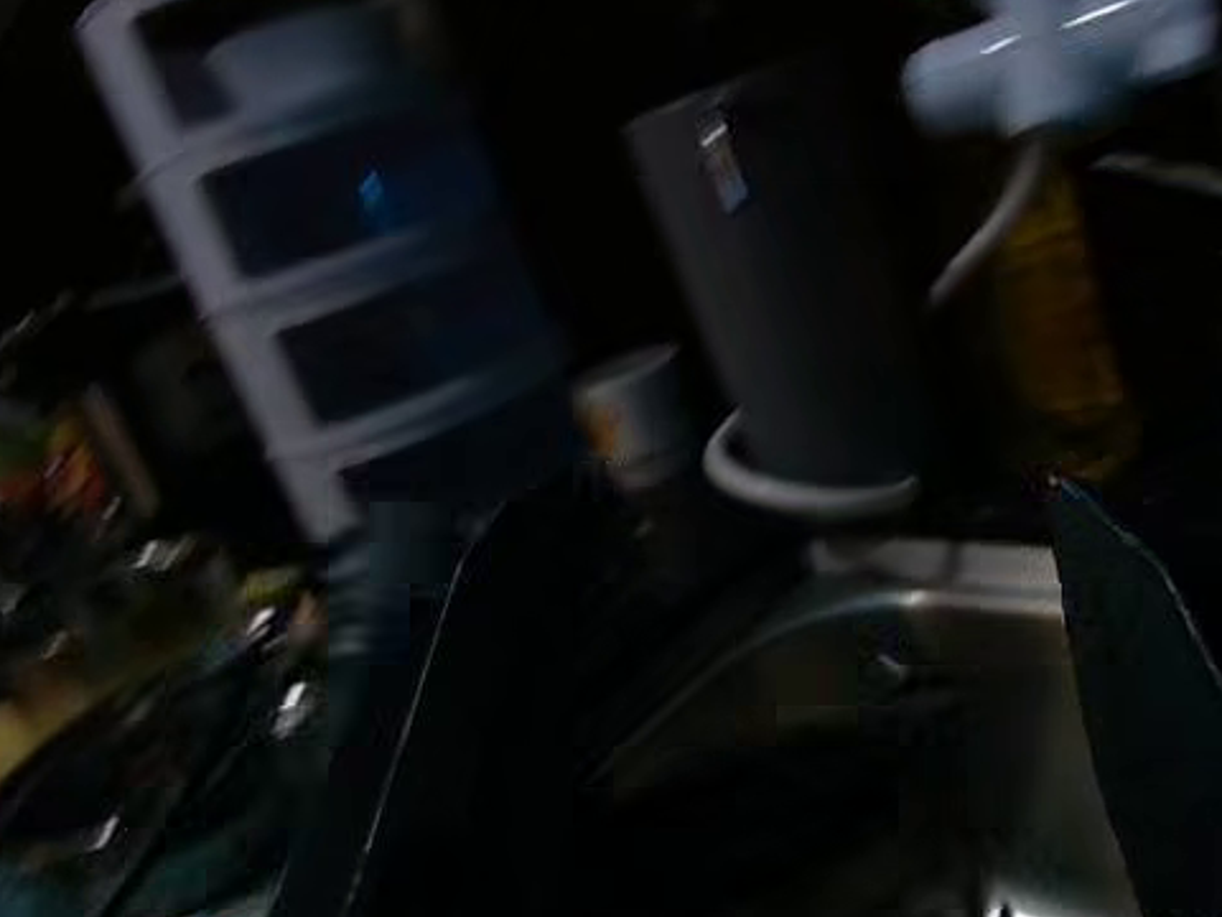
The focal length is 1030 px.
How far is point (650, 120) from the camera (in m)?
0.506
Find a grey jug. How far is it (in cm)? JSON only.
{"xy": [800, 278], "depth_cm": 50.5}
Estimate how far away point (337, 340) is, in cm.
65.1
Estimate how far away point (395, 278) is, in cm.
64.9
